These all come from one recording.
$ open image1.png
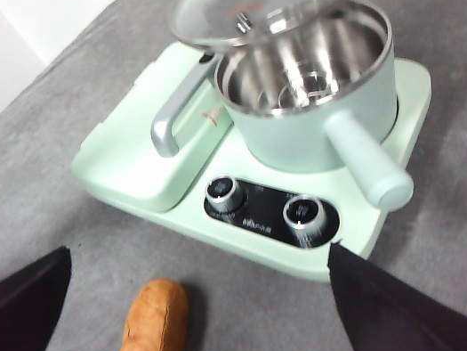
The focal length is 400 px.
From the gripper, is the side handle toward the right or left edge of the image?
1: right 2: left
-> 2
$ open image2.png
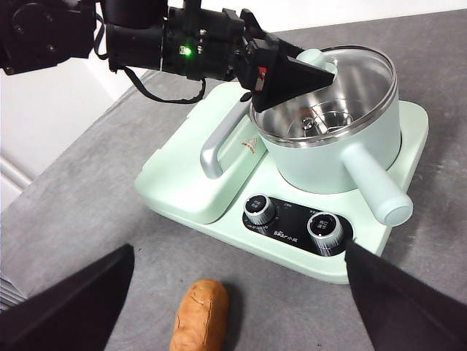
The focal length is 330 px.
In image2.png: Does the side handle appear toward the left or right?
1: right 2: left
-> 1
